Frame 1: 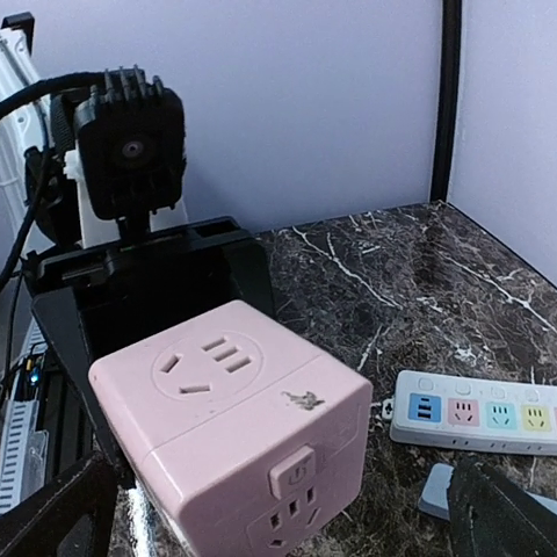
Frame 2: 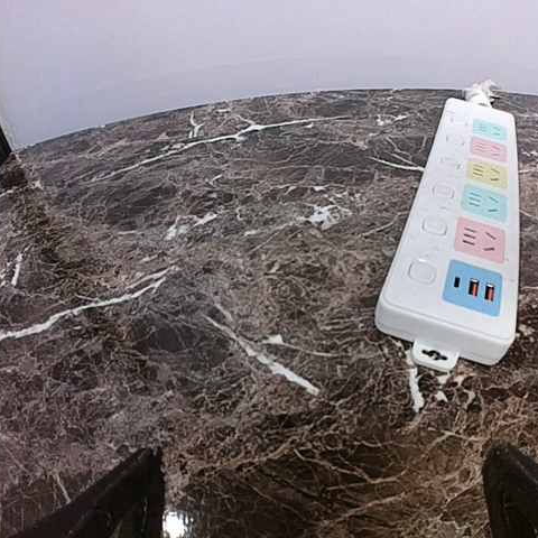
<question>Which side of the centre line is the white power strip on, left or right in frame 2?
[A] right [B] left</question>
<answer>[A] right</answer>
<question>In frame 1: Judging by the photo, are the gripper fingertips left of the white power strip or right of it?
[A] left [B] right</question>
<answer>[A] left</answer>
